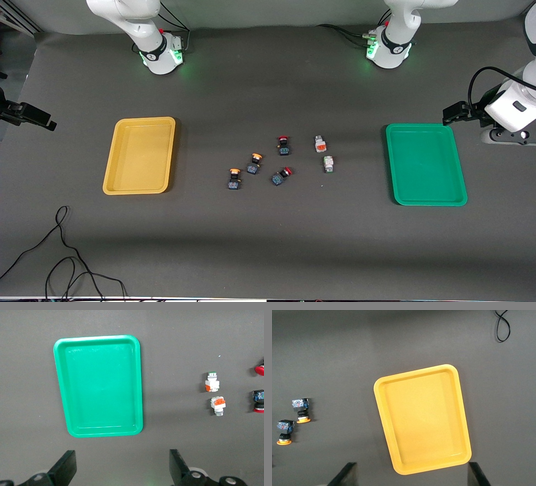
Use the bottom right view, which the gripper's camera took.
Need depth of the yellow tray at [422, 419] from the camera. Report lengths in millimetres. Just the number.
624

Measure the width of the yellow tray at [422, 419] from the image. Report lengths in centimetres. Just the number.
26.5

